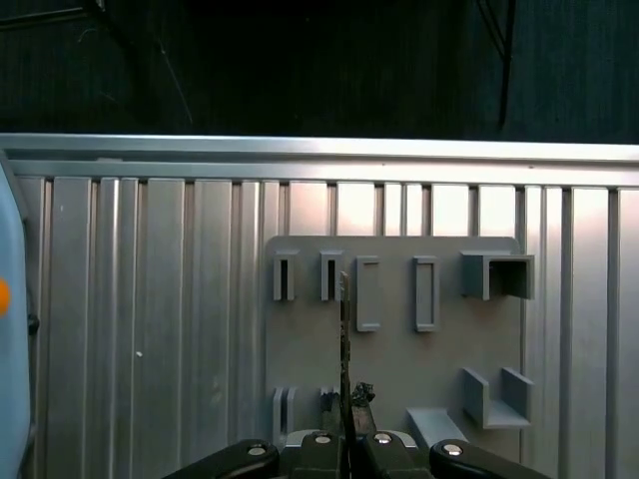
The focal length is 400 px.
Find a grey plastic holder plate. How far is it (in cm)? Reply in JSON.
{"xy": [420, 333], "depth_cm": 32.3}
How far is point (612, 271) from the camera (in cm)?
33.1
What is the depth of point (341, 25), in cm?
117.1
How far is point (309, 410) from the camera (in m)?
0.32
